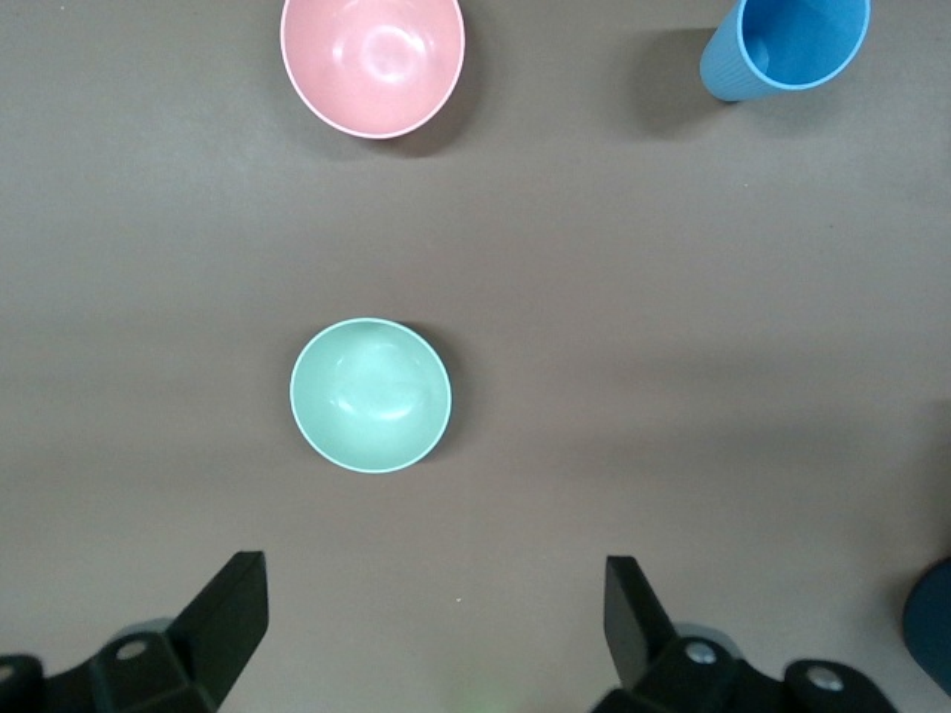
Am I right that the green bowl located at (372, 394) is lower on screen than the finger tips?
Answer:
no
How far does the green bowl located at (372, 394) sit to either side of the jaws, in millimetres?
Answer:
85 millimetres left
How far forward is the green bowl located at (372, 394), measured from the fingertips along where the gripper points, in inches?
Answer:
14.6 inches
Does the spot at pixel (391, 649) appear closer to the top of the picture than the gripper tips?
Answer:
no
